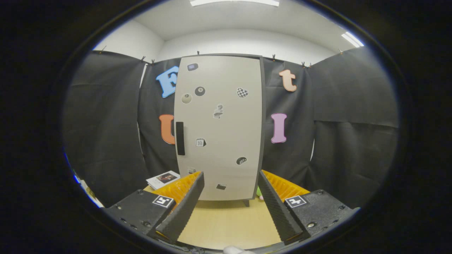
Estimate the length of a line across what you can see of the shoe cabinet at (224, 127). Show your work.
Real span ≈ 36.8 cm
Edges: (171, 125), (264, 129)
Span in pixels = √((264 − 171)² + (129 − 125)²) = 93 px
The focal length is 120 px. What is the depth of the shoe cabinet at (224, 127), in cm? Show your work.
Depth = focal length × real span ÷ span in pixels = 120 × 36.8 ÷ 93 = 47.5 cm
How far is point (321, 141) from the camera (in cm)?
87.9
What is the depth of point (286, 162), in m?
1.025
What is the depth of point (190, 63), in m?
0.388
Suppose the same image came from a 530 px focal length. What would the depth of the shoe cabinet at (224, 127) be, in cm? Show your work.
Depth = focal length × real span ÷ span in pixels = 530 × 36.8 ÷ 93 = 209.7 cm
